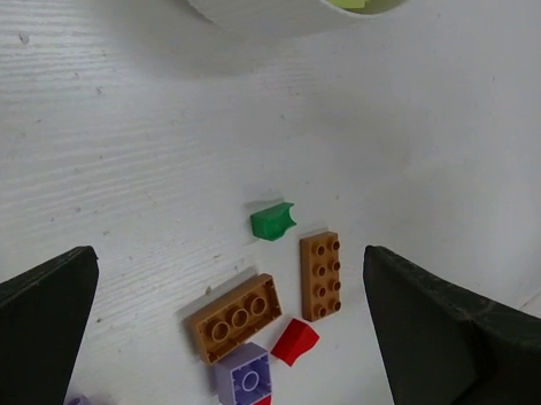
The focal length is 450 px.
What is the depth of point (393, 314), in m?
0.12
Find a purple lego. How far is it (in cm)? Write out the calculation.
Location: (242, 372)
Endpoints: (219, 392), (268, 362)
Apparent size = sqrt((268 - 219)**2 + (392 - 362)**2) = 57 px
Real size ~ 3.7 cm
Depth = focal length * real size / apparent size = 450 * 3.7 / 57 = 29.2 cm
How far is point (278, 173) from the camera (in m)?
0.31
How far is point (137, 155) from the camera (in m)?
0.25
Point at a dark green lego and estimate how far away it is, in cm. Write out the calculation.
Location: (270, 223)
Endpoints: (253, 231), (290, 217)
Apparent size = sqrt((290 - 253)**2 + (231 - 217)**2) = 40 px
Real size ~ 2.7 cm
Depth = focal length * real size / apparent size = 450 * 2.7 / 40 = 30.4 cm
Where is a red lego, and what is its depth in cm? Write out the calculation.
Location: (299, 339)
Endpoints: (284, 361), (308, 324)
Apparent size = sqrt((308 - 284)**2 + (361 - 324)**2) = 44 px
Real size ~ 3.1 cm
Depth = focal length * real size / apparent size = 450 * 3.1 / 44 = 31.7 cm
